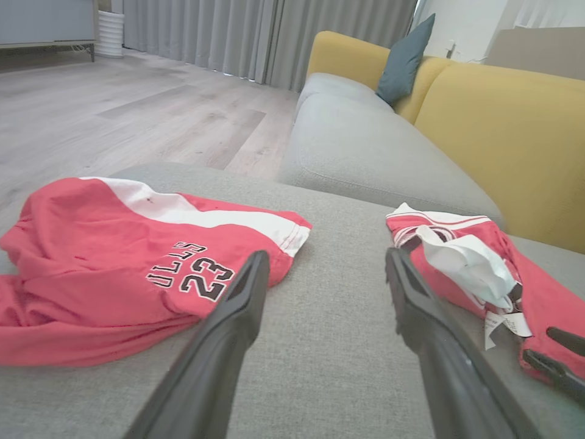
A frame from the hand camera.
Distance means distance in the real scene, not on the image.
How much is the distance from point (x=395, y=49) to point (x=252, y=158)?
Around 4.1 feet, point to point.
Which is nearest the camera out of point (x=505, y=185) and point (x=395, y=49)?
Point (x=505, y=185).
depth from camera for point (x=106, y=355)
Maybe 0.6 feet.
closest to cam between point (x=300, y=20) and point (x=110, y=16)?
Point (x=110, y=16) is closer.
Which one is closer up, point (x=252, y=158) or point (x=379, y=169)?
I'd say point (x=379, y=169).
